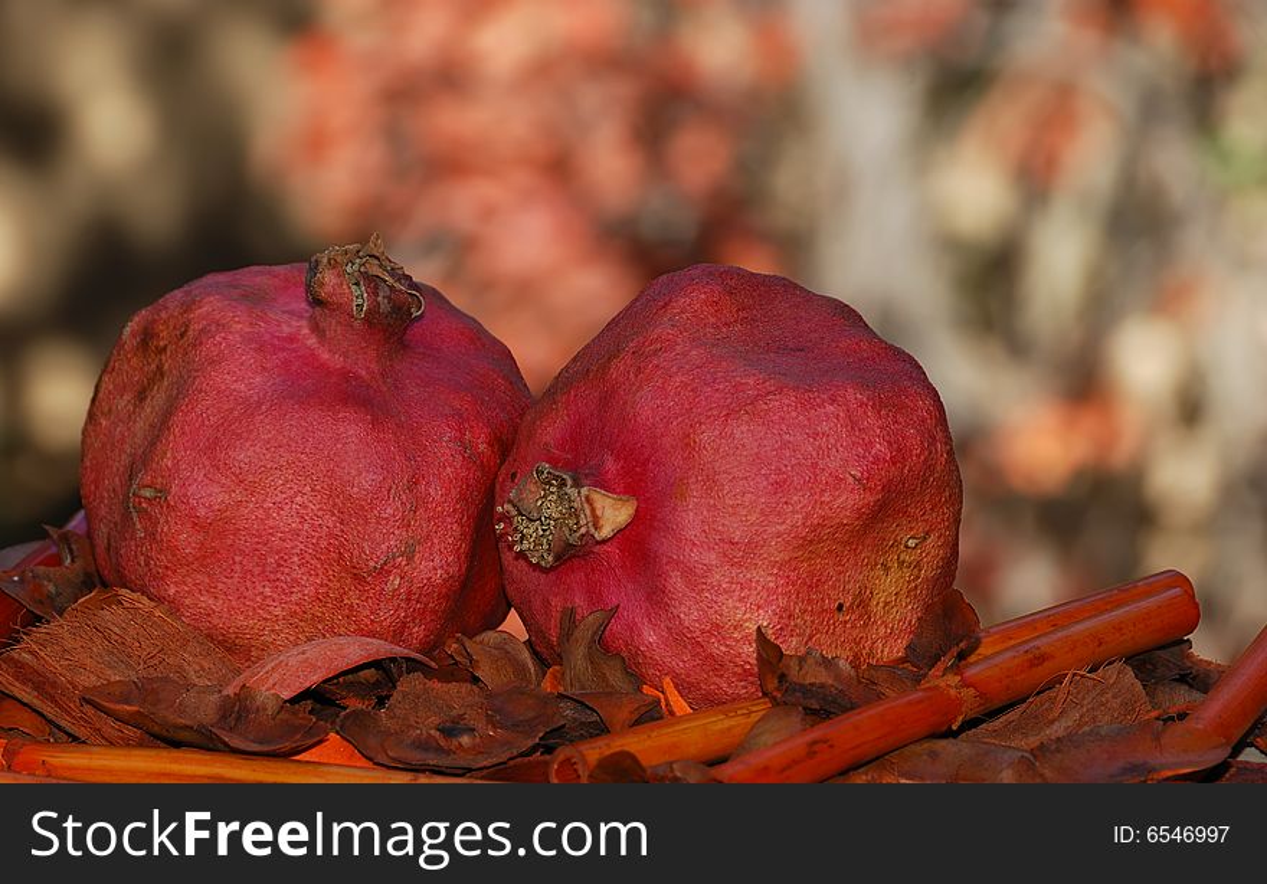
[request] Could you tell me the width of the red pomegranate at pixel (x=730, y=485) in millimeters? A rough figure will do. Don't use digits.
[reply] Eighty millimetres.
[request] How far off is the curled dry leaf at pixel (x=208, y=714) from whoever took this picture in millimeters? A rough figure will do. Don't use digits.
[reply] Four hundred three millimetres.
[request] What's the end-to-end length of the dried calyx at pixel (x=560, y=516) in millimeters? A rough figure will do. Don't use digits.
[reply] Twenty-four millimetres.
